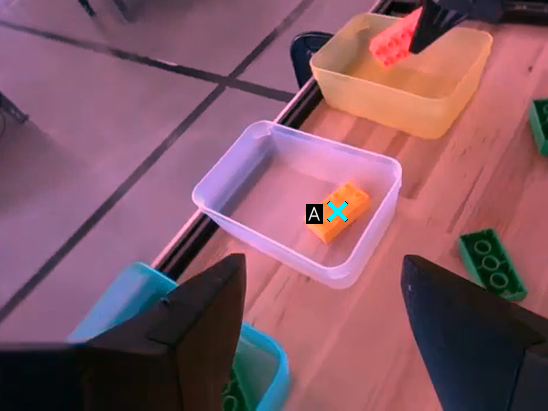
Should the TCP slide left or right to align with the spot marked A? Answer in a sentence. To bring the tool in line with the spot marked A, nudge it right.
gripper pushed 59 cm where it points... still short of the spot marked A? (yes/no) No
